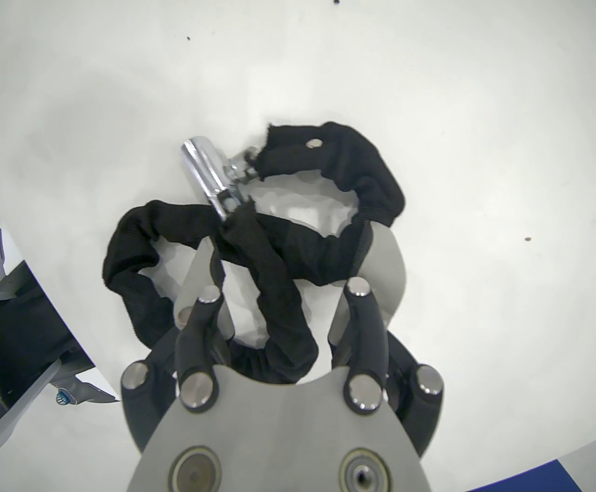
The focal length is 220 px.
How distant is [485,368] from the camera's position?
0.15m

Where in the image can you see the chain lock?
(209, 177)

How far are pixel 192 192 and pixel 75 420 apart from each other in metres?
1.47

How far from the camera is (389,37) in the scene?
111 mm

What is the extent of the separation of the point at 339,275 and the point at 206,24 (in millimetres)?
158

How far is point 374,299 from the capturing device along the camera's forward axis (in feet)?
0.28

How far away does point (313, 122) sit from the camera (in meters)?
0.12

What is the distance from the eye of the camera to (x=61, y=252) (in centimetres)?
16.3

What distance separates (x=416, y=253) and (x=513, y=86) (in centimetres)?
10.8

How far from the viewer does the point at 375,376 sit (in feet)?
0.20

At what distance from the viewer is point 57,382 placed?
534 millimetres

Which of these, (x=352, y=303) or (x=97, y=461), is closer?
(x=352, y=303)

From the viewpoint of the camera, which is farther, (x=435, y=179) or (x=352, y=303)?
(x=435, y=179)

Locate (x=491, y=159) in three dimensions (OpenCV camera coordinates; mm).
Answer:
(116, -45, 119)

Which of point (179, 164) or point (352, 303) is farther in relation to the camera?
point (179, 164)

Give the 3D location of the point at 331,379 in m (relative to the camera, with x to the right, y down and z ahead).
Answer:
(0.011, 0.039, 0.061)

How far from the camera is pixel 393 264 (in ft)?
0.32

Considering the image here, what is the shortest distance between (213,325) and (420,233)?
0.408ft
